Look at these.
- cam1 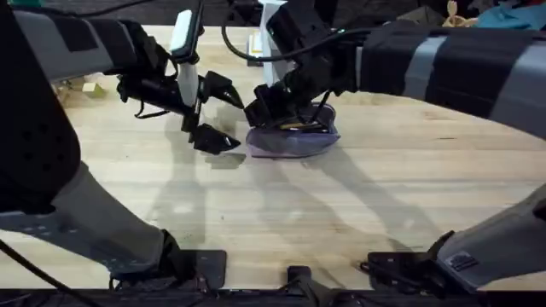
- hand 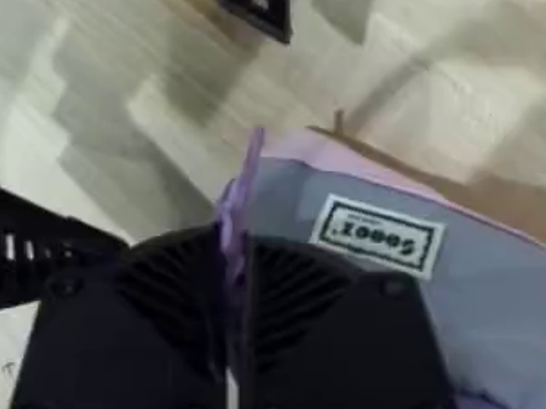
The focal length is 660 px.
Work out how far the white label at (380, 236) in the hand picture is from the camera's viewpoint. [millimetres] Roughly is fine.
208 mm.
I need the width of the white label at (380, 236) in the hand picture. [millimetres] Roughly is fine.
17 mm.
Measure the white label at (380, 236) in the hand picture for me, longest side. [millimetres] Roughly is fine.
38 mm.
